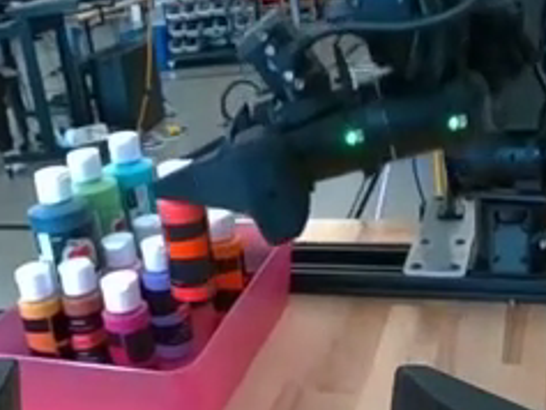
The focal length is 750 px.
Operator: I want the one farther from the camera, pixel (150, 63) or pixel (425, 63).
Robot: pixel (150, 63)
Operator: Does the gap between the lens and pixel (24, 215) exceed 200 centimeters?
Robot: yep
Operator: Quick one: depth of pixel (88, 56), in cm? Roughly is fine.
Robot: approximately 447 centimeters
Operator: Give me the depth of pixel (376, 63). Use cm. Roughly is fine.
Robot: approximately 46 centimeters
